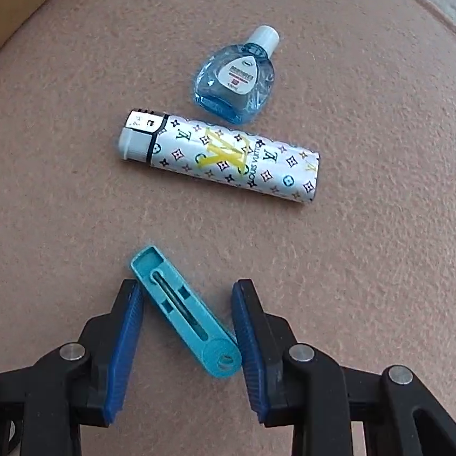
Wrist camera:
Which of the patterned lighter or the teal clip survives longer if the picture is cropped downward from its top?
the teal clip
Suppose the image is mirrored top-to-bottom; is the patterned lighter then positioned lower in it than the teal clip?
yes
